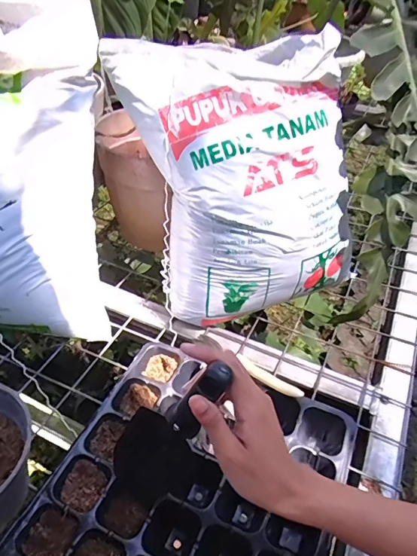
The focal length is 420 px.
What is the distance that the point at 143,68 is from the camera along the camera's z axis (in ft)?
1.60

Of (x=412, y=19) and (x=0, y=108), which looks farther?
(x=412, y=19)

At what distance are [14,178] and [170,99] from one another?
0.20m

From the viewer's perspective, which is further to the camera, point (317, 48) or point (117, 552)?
point (317, 48)

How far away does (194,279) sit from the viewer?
551mm

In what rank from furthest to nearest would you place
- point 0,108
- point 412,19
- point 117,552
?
point 412,19
point 0,108
point 117,552

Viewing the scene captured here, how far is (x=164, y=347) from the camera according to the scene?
552 mm

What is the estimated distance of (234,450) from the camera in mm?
300

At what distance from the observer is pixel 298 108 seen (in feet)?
1.58

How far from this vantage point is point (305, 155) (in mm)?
496

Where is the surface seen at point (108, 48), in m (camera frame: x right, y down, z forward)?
(-0.117, -0.268, 0.490)

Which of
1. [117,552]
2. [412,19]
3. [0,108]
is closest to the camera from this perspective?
[117,552]

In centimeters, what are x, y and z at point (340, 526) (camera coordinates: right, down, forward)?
(10.1, 19.0, 31.9)

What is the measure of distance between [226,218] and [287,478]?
28.2 cm

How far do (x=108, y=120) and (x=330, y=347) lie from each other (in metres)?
1.29

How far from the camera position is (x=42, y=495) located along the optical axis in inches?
16.29

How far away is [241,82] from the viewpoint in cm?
47.8

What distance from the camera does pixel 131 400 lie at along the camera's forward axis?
50.7 centimetres

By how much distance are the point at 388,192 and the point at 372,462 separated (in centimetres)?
33.7

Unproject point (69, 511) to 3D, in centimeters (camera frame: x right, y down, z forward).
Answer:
(-13.6, 22.9, 41.0)

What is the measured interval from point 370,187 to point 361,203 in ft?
0.08

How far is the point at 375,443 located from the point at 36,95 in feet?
1.78
